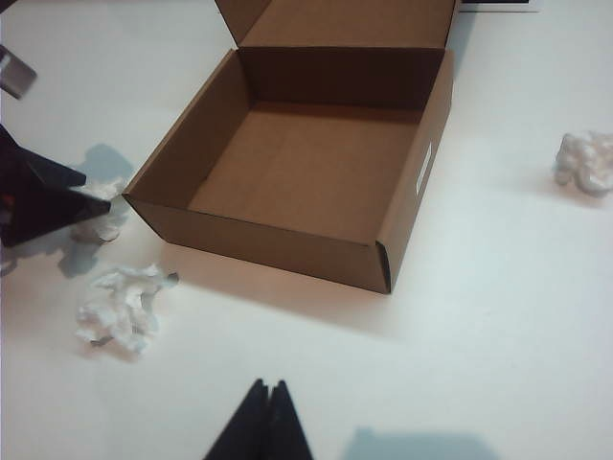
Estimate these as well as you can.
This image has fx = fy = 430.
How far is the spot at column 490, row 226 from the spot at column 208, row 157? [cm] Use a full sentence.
Taking depth into account, the spot at column 490, row 226 and the spot at column 208, row 157 are 25.0 centimeters apart.
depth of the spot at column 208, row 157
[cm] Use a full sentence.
In camera coordinates, the spot at column 208, row 157 has a depth of 40.3 centimeters.
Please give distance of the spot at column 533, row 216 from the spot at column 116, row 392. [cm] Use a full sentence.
The estimated distance from the spot at column 116, row 392 to the spot at column 533, row 216 is 31.5 centimeters.
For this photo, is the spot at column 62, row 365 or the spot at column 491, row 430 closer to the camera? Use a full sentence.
Depth-wise, of the spot at column 62, row 365 and the spot at column 491, row 430, the nearer is the spot at column 491, row 430.
